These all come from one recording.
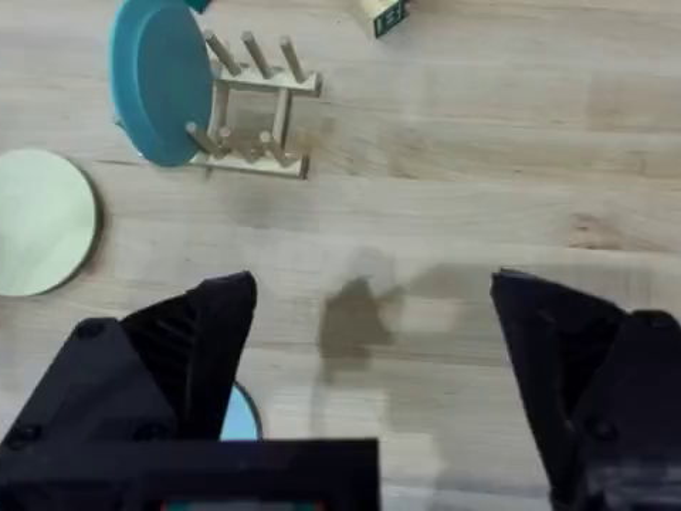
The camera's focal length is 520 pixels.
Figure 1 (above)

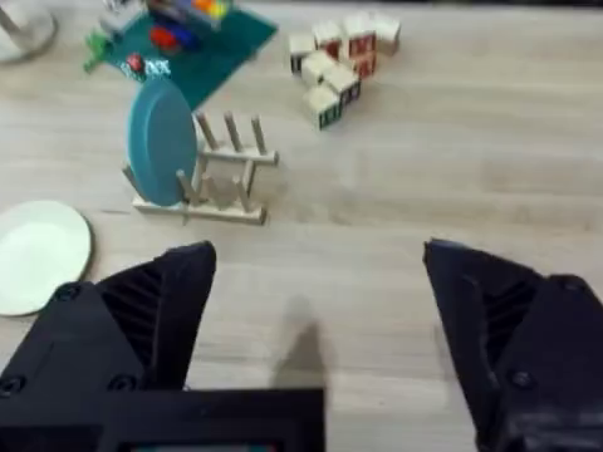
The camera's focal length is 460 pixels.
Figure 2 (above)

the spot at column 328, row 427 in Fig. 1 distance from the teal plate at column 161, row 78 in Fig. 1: 26 cm
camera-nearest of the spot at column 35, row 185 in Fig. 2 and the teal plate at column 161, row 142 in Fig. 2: The teal plate at column 161, row 142 in Fig. 2
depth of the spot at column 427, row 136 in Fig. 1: 40 cm
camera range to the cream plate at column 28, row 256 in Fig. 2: 45 cm
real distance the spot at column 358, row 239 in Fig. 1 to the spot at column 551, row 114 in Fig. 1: 18 cm
